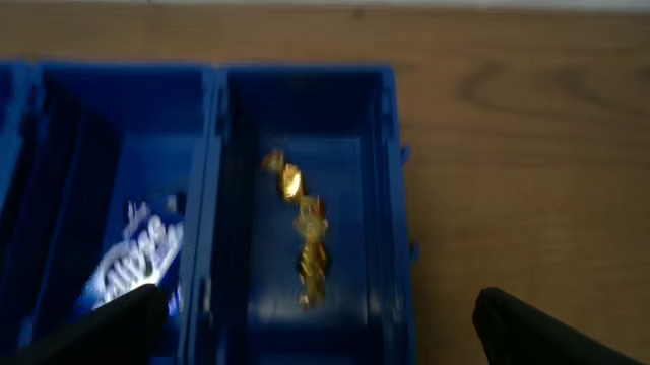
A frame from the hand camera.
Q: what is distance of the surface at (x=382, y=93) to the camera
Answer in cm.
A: approx. 18.4 cm
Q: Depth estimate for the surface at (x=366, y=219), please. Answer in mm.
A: approx. 229 mm
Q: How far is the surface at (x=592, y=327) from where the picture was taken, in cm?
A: approx. 22.6 cm
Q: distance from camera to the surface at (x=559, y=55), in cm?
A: approx. 29.8 cm
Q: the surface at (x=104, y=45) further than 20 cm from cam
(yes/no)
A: yes
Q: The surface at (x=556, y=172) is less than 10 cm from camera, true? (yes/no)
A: no
